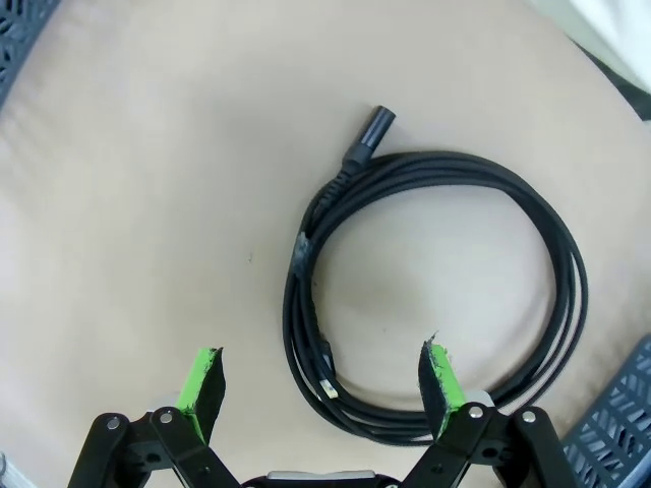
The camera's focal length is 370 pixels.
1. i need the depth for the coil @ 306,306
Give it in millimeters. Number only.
187
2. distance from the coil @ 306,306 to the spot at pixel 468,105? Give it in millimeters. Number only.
138
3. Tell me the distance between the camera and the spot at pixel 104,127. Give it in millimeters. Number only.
188
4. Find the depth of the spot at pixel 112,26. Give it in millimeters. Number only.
178
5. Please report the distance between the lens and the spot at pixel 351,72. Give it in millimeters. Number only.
178
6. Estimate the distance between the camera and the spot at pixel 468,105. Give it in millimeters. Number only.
177
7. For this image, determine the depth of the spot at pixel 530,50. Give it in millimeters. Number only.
169
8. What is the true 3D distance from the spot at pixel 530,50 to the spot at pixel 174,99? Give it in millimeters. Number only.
209
